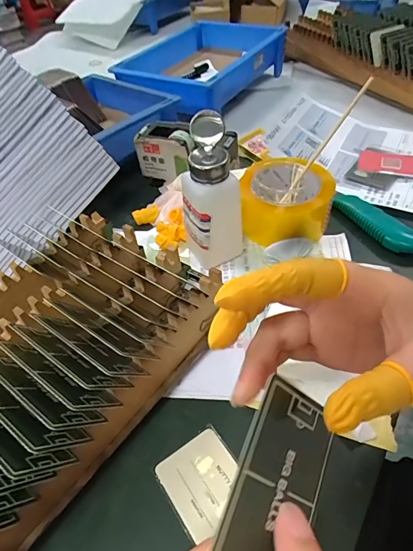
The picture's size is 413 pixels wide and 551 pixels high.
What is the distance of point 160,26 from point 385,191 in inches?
33.82

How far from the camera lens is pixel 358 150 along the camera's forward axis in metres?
0.568

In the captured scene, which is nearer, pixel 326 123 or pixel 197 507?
pixel 197 507

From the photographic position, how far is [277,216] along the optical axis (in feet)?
1.420

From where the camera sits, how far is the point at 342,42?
67.4 cm

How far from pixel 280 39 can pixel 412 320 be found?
70.9 cm

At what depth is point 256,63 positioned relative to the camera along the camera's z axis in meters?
0.709

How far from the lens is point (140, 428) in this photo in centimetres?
31.1

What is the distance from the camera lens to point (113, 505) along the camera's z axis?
27.5 cm

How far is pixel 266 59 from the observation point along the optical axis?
0.746 metres

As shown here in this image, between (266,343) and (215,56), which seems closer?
(266,343)

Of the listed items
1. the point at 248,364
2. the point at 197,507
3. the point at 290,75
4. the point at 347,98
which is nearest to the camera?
the point at 248,364

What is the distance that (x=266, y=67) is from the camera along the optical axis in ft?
2.480

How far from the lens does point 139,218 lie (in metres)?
0.490

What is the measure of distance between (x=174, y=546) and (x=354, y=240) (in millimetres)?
357

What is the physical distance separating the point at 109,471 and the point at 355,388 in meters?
0.210

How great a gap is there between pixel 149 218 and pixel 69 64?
66.5 centimetres

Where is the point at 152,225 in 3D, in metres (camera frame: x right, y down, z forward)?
(-0.071, -0.066, 0.501)

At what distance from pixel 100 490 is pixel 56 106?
15.04 inches

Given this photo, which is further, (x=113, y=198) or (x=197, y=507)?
(x=113, y=198)

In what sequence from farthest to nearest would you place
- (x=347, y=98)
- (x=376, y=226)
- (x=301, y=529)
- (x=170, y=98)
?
(x=347, y=98) → (x=170, y=98) → (x=376, y=226) → (x=301, y=529)

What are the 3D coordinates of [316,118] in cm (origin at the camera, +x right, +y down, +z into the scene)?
(17.4, -24.7, 60.0)

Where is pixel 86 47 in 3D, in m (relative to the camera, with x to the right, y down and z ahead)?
(-0.303, -0.575, 0.960)
